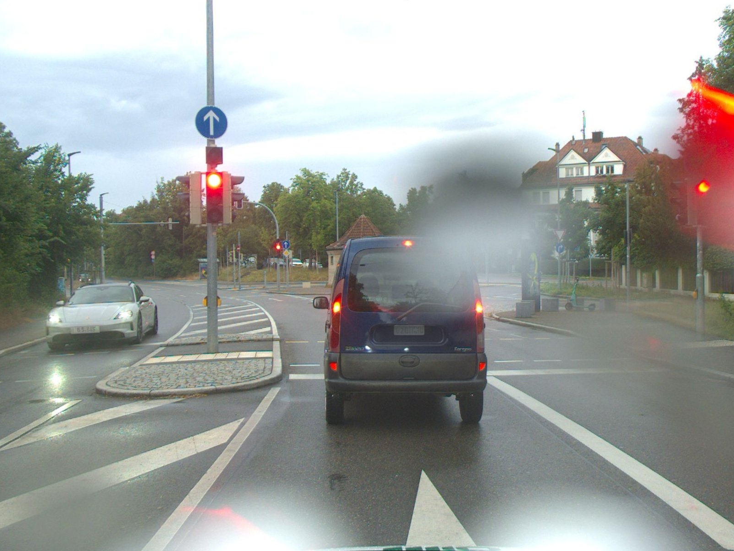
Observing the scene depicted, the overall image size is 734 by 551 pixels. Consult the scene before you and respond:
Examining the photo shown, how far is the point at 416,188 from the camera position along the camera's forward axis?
78.4 m

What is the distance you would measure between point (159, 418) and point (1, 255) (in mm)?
20526

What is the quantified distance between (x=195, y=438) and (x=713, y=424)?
5.12 meters

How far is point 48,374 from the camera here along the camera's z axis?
40.5 ft

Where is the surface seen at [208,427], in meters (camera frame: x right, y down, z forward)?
(-1.58, 1.45, 7.53)

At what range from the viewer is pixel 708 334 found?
15350 mm

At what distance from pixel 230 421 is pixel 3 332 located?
18.6 meters

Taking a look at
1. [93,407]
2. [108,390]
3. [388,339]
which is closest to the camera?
[388,339]

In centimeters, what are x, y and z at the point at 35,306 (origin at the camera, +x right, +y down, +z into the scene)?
(-1446, 127, 3308)

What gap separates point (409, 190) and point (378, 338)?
72082 millimetres

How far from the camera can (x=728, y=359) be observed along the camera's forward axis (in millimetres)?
11612

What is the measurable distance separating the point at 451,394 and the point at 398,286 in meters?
1.12

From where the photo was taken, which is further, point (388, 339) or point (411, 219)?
point (411, 219)

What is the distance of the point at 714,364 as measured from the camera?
11.1 meters

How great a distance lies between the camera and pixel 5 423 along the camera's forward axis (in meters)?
8.37

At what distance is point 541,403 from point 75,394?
239 inches

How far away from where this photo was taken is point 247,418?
7812 millimetres

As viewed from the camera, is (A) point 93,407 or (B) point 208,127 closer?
(A) point 93,407

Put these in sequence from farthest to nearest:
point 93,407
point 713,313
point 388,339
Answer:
point 713,313 > point 93,407 > point 388,339

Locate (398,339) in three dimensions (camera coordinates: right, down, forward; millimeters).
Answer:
(304, 578, 6998)

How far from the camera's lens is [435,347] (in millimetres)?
7025

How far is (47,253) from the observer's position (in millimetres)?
38918
